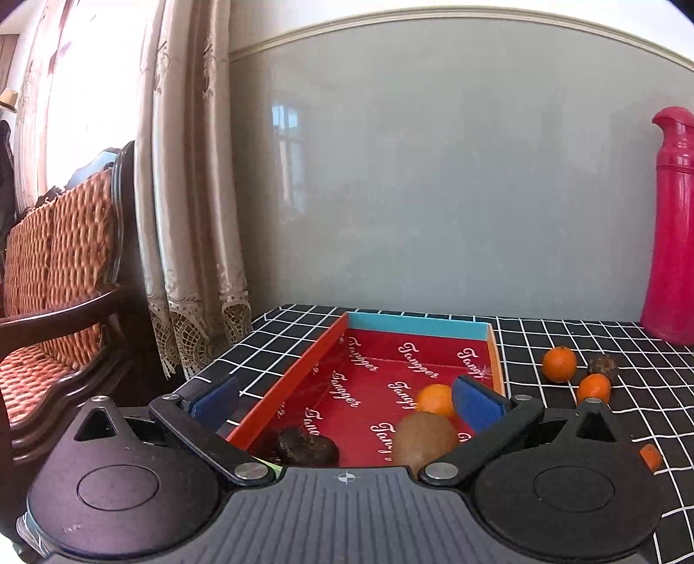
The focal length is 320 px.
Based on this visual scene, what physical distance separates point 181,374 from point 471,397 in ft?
2.05

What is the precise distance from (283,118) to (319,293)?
0.35 metres

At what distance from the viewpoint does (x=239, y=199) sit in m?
0.62

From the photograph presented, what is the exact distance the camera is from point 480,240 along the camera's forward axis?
0.50 meters

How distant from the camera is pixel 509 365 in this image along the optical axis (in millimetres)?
356

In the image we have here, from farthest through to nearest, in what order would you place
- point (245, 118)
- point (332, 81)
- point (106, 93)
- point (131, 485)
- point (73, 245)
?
point (106, 93) → point (73, 245) → point (245, 118) → point (332, 81) → point (131, 485)

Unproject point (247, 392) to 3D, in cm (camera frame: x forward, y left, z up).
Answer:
(33.0, 10.9, -10.0)

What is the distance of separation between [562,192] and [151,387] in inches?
35.87

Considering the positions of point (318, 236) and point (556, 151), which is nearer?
point (556, 151)

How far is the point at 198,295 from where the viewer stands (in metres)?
0.57

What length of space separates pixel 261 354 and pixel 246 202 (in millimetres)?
353

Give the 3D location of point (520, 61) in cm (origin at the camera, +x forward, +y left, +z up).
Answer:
(38.0, -29.3, 40.3)

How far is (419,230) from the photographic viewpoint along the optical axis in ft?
1.75

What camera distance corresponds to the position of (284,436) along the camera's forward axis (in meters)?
0.21

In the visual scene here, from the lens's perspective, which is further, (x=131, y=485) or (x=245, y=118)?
(x=245, y=118)

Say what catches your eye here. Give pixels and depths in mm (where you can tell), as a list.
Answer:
- dark wrinkled fruit (306,447): 212 mm
- red-lined cardboard box (433,326): 355 mm
- kiwi (423,438): 195 mm
- tangerine (433,399)
- curtain (191,195): 529 mm

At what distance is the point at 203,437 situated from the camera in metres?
0.07

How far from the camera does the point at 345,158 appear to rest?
53.5 centimetres
